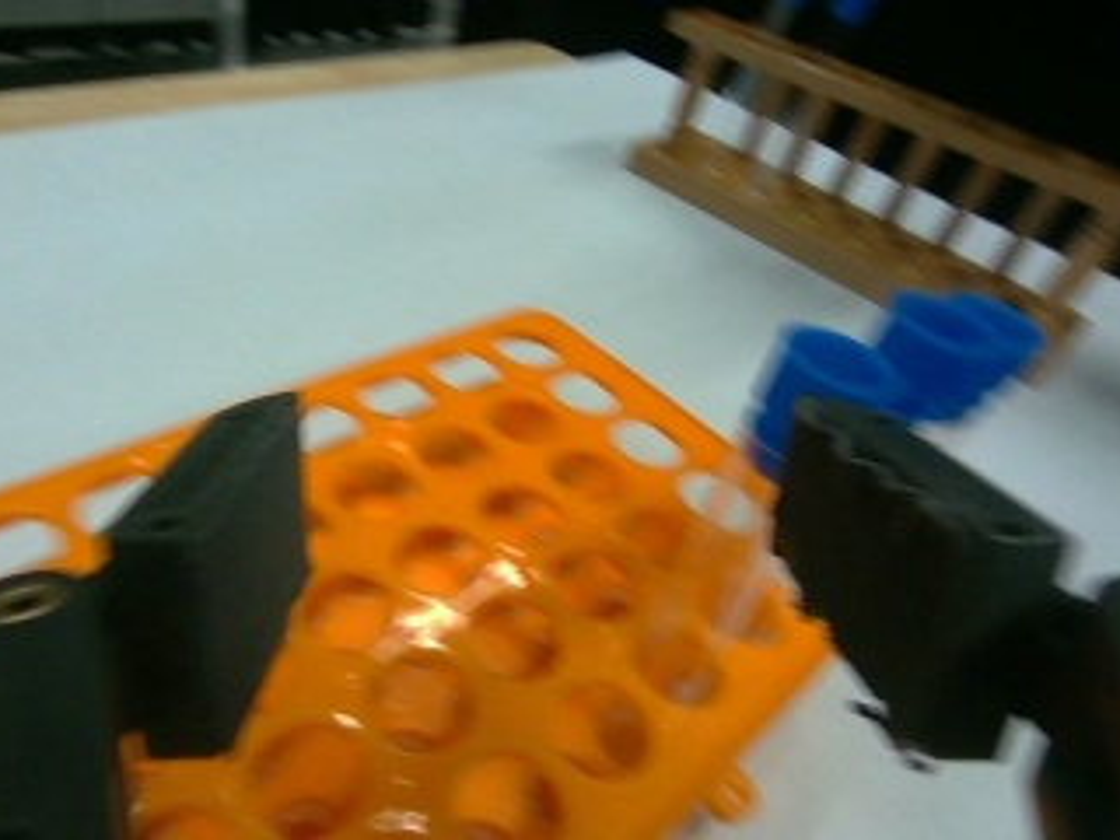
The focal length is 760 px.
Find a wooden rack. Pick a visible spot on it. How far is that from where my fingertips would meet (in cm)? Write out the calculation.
Where the fingertips would meet: at (537, 471), depth: about 11.4 cm
Wooden rack: at (845, 239), depth: about 39.2 cm
Ahead = object depth - fingertip depth = 39.2 - 11.4 = 27.8 cm
Right of the fingertips: about 18.3 cm
Down from the fingertips: about -10.2 cm
Total distance = sqrt(ahead^2 + right^2 + down^2) = sqrt(27.8^2 + 18.3^2 + (-10.2)^2) = 34.8 cm
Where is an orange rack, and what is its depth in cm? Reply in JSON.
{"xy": [526, 691], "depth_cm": 13.6}
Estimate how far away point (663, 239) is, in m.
0.390
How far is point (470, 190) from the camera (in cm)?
39.4
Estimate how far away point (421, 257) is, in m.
0.336
